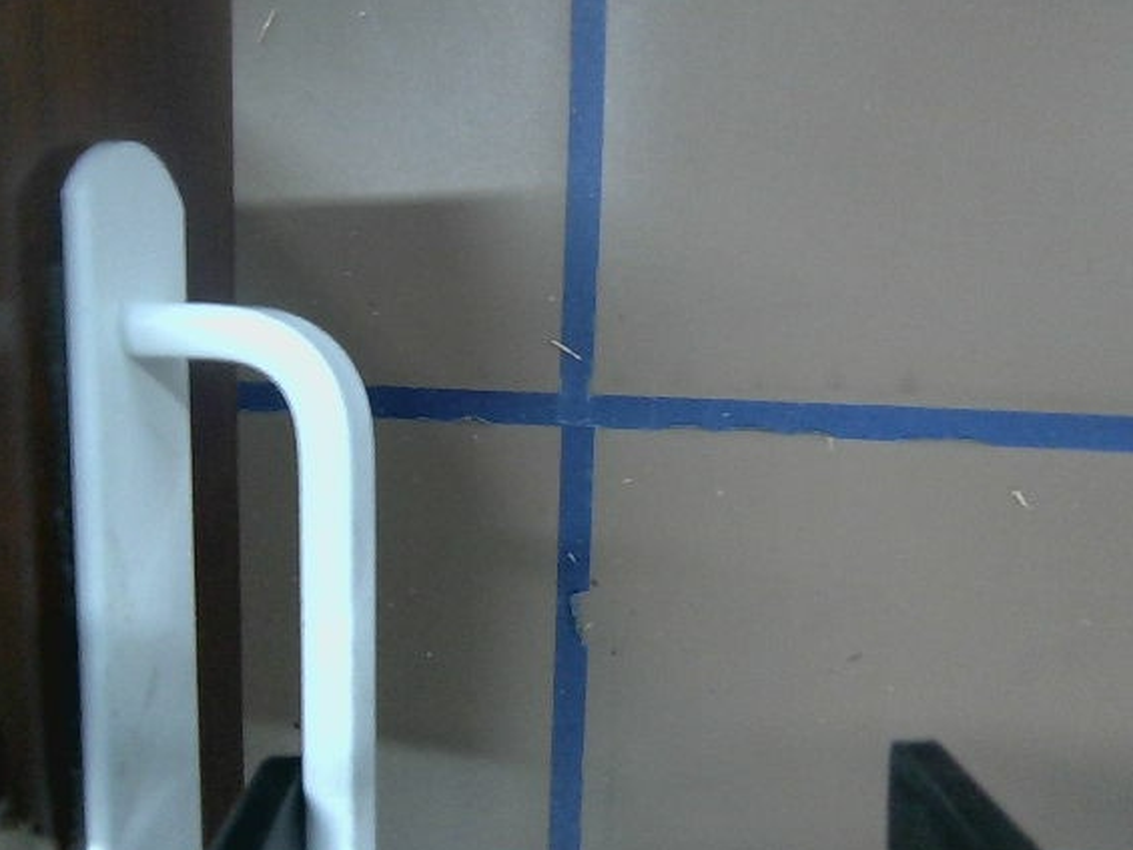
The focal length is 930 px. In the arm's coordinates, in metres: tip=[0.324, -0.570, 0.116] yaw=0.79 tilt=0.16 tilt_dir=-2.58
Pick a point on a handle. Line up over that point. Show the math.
Handle: pixel (135, 335)
Going straight down, the gripper lands at: (634, 603)
Offset right in the picture ≈ -0.060 m
Offset up in the picture ≈ 0.075 m
Picture right, in the arm's axes = (cos(yaw), sin(yaw)) = (cos(0.79), sin(0.79)) = (0.704, 0.710)
Picture up, in the arm's axes = (-sin(yaw), cos(yaw)) = (-0.710, 0.704)
Move = offset right × picture right + offset up × picture up = -0.060 × (0.704, 0.710) + 0.075 × (-0.710, 0.704) = (-0.095, 0.010) m
New position = tip + move = (0.324, -0.570) + (-0.095, 0.010) = (0.229, -0.560) m
Length of the move = √((-0.095)² + 0.010²) = 0.096 m
Lined up before moving (within 0.02 m)? 0.096 ≥ 0.02, so no
